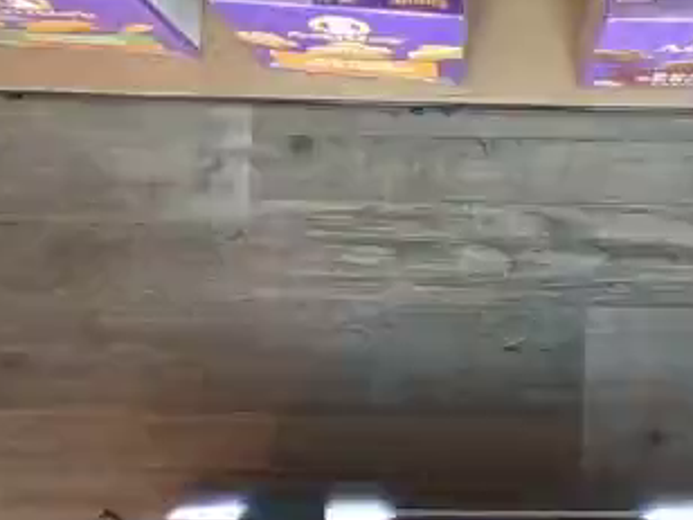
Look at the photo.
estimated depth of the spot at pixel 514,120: 99.4 cm
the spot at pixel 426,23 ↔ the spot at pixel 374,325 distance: 30.4 cm
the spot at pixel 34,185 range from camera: 102.7 cm
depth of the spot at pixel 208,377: 101.1 cm
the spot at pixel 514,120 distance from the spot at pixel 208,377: 29.5 cm
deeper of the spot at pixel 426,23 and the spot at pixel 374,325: The spot at pixel 374,325
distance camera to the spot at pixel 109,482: 101.6 cm
